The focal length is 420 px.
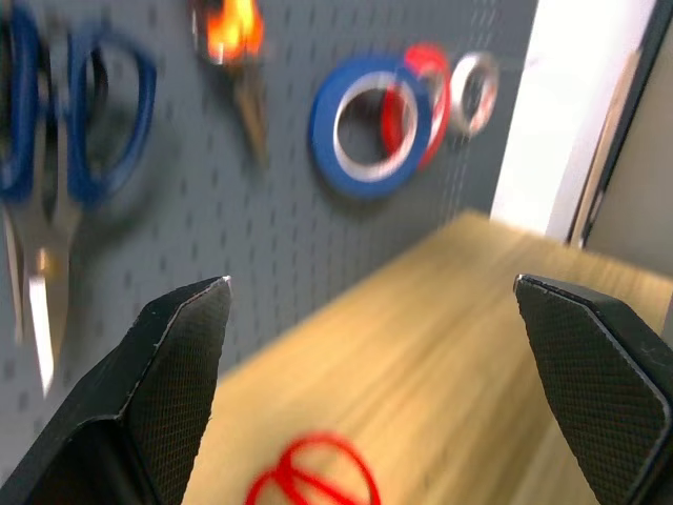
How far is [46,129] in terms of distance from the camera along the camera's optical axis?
174 mm

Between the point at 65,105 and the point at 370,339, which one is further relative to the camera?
the point at 370,339

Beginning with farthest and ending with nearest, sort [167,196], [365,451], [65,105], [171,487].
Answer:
[365,451] → [167,196] → [65,105] → [171,487]

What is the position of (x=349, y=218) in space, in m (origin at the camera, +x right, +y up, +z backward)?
(0.017, 0.038, -0.438)

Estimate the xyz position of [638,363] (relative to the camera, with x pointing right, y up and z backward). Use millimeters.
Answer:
(48, -17, -64)

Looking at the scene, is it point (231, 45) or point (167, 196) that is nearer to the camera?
point (231, 45)

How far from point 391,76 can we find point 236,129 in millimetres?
133

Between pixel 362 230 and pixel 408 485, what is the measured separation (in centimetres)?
25.8

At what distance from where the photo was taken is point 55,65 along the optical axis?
0.173 metres

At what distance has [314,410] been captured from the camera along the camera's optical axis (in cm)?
34.5

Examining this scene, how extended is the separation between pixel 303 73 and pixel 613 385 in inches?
12.03

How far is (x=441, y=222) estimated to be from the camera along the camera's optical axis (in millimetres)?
618

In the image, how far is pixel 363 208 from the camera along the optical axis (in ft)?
1.479

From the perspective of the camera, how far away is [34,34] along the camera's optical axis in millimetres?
155

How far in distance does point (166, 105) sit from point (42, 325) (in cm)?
13.6

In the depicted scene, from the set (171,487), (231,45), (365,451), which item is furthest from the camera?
(365,451)

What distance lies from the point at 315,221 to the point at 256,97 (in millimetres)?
148

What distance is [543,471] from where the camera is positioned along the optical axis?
30.3cm

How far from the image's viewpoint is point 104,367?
65mm

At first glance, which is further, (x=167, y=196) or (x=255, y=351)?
(x=255, y=351)

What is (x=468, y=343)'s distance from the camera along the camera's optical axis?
0.417m

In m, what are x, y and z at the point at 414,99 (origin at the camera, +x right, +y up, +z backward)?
(0.069, 0.130, -0.348)

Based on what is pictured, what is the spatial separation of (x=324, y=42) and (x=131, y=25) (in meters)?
0.154
